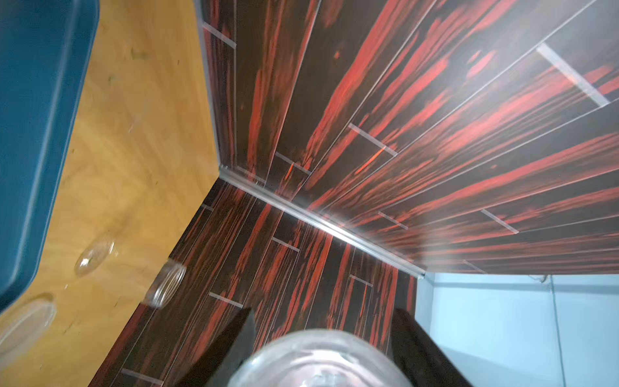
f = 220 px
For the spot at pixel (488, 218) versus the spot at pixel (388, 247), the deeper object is the spot at pixel (388, 247).
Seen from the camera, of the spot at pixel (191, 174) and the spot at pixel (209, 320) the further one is the spot at pixel (209, 320).
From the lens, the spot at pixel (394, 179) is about 0.483 m away.
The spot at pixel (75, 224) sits 0.277 m from the camera.
